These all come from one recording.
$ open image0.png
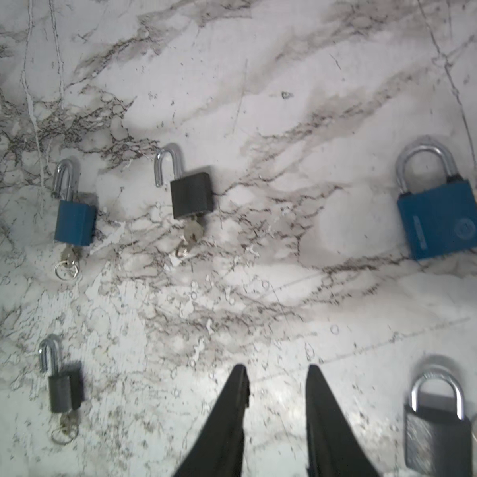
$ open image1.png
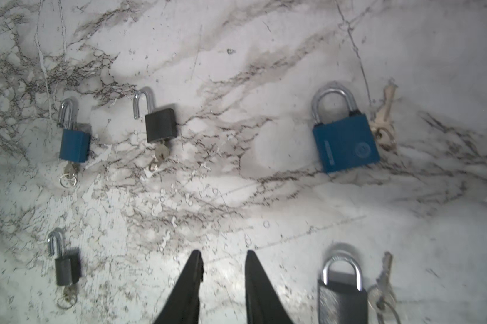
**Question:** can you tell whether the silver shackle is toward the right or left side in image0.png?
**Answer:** Right

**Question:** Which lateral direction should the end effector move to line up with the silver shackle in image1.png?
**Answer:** Right

